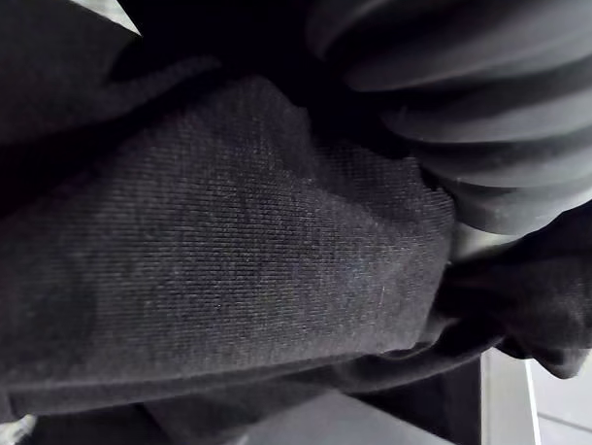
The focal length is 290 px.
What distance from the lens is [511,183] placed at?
0.054 m

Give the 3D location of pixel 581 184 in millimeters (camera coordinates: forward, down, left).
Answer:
(52, -7, -53)

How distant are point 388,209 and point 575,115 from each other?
3.4 cm

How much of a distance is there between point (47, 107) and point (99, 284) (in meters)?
0.031

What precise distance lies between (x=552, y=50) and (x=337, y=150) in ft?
0.122

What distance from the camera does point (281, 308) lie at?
60 millimetres

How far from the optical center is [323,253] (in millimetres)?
60

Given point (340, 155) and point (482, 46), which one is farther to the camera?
point (340, 155)

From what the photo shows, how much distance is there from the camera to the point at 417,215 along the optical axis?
2.68 inches

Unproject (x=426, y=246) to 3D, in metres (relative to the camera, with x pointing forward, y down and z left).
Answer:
(0.071, 0.006, -0.032)

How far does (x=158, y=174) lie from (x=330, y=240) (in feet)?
0.113

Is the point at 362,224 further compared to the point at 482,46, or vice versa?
the point at 362,224

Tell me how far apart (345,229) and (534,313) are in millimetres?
59

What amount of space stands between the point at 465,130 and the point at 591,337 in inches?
2.45

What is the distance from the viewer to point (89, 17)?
5.2 centimetres

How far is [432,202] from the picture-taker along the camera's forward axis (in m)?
0.069

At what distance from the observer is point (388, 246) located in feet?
0.216

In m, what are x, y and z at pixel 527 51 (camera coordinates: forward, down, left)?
(0.039, -0.023, -0.031)

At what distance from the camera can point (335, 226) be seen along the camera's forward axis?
0.201 ft

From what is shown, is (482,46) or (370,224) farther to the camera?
(370,224)

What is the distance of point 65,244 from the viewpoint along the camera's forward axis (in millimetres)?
47
